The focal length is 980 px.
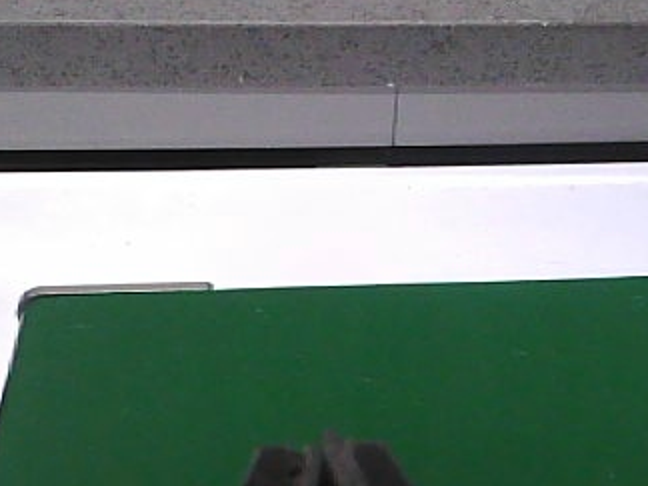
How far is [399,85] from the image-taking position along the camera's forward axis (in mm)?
561

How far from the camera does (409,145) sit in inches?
23.48

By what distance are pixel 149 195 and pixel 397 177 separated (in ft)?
0.482

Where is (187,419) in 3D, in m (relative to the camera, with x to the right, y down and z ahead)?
(-0.050, 0.064, 0.356)

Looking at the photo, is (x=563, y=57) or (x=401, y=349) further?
(x=563, y=57)

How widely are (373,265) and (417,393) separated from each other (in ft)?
0.544

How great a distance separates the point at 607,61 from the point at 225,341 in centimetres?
29.3

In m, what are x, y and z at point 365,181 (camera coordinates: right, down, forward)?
(0.024, -0.037, 0.584)

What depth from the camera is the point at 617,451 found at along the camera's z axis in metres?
0.347

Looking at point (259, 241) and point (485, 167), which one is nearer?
point (259, 241)

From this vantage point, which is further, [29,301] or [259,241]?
[259,241]

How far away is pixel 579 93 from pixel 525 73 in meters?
0.039

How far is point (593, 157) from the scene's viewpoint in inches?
23.82

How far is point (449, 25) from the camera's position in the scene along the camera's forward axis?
532mm

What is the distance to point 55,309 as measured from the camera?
395 mm

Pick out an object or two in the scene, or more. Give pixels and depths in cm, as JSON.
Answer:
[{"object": "green belt", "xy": [473, 429], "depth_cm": 35.4}]

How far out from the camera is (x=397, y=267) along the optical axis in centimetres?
52.5

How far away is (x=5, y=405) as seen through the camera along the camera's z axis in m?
0.360
